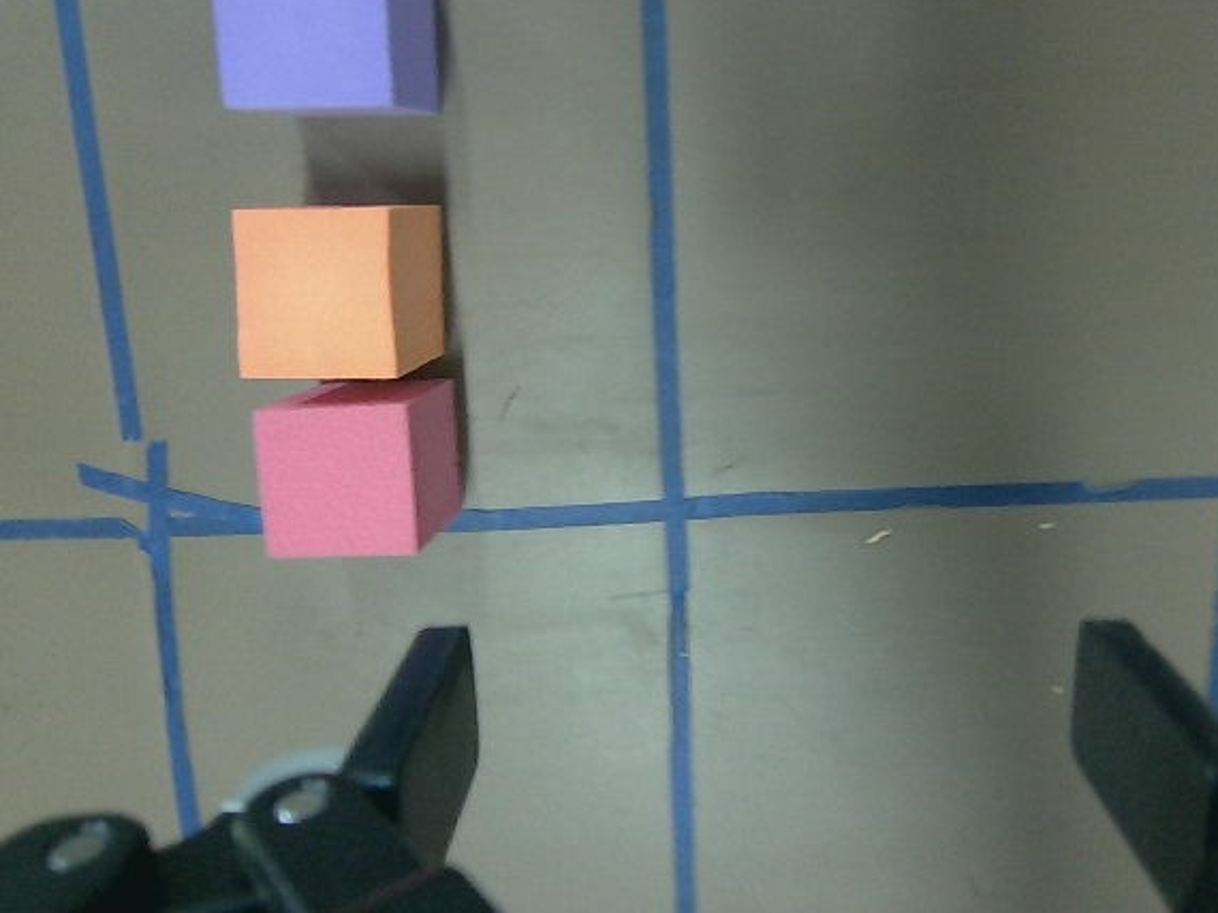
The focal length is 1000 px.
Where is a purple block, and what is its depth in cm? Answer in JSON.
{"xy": [325, 13], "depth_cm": 34.1}
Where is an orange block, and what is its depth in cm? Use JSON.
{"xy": [338, 283], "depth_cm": 36.4}
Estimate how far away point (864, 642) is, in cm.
44.5
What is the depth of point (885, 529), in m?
0.43
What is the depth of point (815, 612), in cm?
44.3
